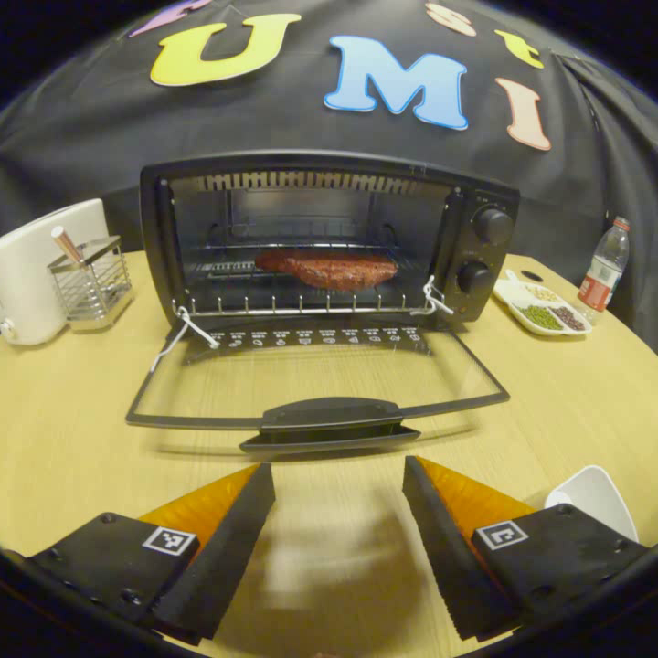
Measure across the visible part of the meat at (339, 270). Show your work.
Real size: about 13.8 cm
Edge pixels: (255, 263), (393, 275)
Apparent size = sqrt((393 - 255)^2 + (275 - 263)^2) = 139 px
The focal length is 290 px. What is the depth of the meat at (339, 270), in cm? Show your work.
Depth = focal length * real size / apparent size = 290 * 13.8 / 139 = 28.8 cm
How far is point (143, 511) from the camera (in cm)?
13.8
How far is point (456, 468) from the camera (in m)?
0.188
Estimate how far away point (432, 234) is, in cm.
26.8
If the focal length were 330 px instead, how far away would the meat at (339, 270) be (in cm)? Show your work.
Depth = focal length * real size / apparent size = 330 * 13.8 / 139 = 32.8 cm
